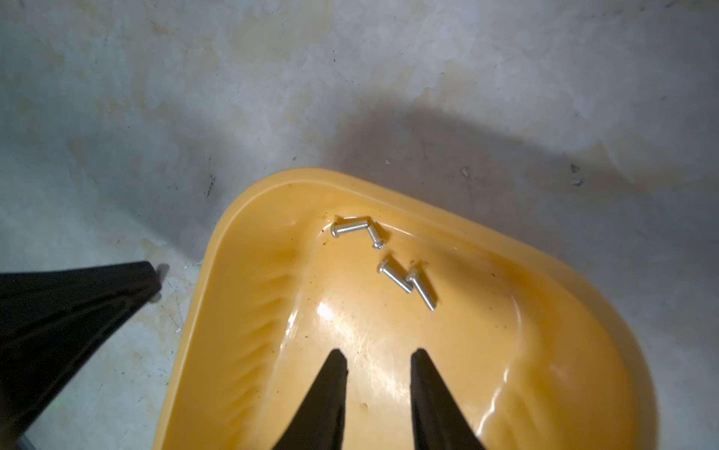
Quick sanity check: is the tiny silvery metal screw at (383, 269) closer than 11 cm to the end effector tips?
=> Yes
